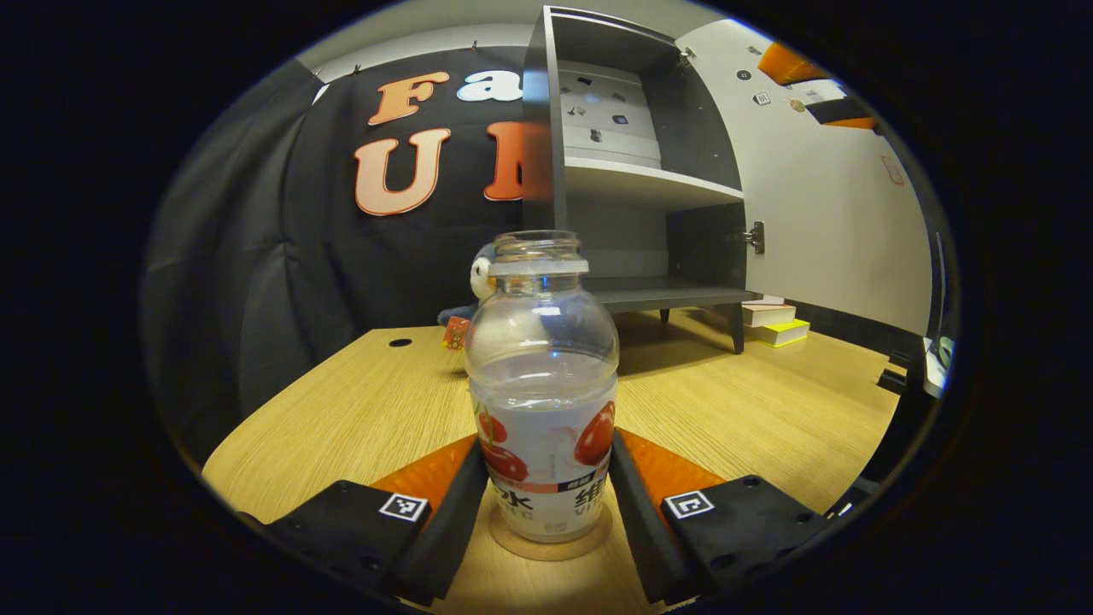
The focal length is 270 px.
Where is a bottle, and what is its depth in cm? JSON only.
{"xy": [540, 361], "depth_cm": 9.4}
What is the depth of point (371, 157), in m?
0.59
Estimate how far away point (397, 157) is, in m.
0.61
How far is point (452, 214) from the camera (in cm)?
67.9
